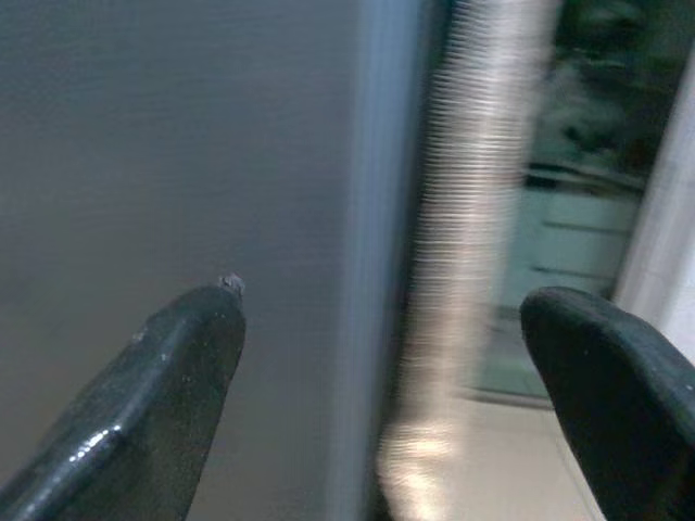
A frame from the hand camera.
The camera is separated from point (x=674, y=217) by 0.983 metres.
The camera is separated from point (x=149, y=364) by 0.064 metres.
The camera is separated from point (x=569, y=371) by 0.082 metres.
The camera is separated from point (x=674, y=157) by 0.974 metres.
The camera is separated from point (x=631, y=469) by 0.067 metres.
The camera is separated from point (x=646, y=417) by 0.063 metres.
